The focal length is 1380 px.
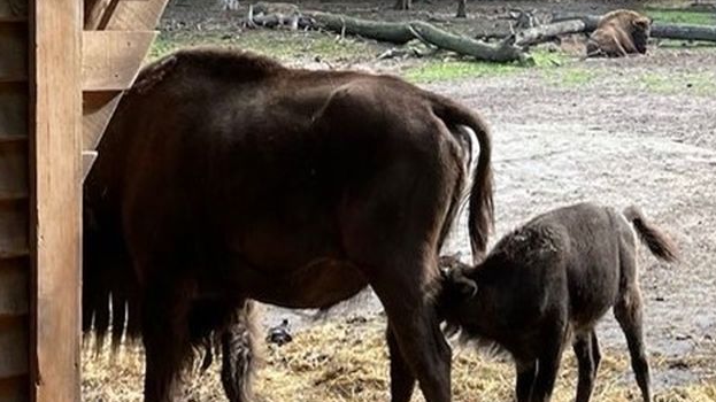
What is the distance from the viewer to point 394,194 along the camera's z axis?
4.36 metres

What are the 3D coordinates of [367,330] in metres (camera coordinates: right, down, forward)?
(0.04, 0.61, 6.50)

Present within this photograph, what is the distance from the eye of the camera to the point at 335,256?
14.9 ft

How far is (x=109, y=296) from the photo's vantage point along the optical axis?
511 cm

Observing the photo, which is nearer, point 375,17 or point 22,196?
point 22,196

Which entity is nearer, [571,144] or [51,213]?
[51,213]

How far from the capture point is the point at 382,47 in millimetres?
16599

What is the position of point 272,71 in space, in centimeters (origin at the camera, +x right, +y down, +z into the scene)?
(-30, -46, 486)

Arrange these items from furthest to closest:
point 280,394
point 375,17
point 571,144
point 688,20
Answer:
point 375,17 > point 688,20 > point 571,144 > point 280,394

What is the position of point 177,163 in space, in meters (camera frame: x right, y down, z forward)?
(-0.63, -0.13, 4.77)

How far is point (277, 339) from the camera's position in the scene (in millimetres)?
6397

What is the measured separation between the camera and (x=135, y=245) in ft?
15.9

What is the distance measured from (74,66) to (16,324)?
2.06 ft

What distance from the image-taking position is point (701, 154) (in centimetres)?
970

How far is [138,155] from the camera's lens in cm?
488

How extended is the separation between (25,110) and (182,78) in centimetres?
177

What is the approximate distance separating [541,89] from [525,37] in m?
3.04

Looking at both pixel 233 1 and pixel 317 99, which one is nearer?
pixel 317 99

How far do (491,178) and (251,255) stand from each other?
2.86 ft

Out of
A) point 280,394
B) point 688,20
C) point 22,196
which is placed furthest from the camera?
point 688,20

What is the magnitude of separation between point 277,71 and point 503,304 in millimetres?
1153

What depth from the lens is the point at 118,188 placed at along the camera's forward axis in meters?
4.99

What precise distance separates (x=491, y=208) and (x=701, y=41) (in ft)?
36.5
